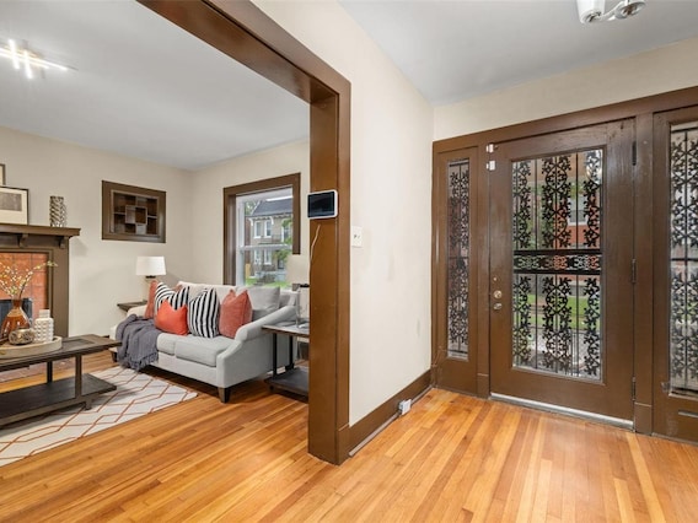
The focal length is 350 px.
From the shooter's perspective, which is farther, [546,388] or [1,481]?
[546,388]

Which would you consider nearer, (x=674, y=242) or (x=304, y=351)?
(x=674, y=242)

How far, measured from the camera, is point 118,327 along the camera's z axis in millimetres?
3842

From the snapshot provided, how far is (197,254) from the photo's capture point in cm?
565

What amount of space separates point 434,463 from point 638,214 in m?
2.12

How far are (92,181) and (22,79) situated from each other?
192cm

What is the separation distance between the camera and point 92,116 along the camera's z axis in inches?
138

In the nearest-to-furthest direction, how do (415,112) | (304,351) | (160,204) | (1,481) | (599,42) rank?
(1,481), (599,42), (415,112), (304,351), (160,204)

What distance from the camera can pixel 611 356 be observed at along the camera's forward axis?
256 centimetres

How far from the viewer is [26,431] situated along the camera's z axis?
2.30m

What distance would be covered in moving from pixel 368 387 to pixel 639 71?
2.80 m

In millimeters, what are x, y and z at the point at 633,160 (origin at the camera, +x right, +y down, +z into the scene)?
(1928, -690, 2482)

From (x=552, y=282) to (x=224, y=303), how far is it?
284 centimetres

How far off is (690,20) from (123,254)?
5.99m

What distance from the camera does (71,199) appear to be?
4.32 m

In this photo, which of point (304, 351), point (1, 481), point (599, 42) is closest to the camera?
point (1, 481)

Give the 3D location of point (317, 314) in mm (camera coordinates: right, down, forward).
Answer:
(-189, 314, 2058)

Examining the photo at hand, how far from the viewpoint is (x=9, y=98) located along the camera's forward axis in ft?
10.3

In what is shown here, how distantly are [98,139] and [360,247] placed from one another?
13.1 ft

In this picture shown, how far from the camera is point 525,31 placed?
2.24 metres

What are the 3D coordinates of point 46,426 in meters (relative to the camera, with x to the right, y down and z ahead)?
(-2.13, 1.16, 2.37)

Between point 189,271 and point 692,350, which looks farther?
point 189,271

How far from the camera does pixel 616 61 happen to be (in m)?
2.54
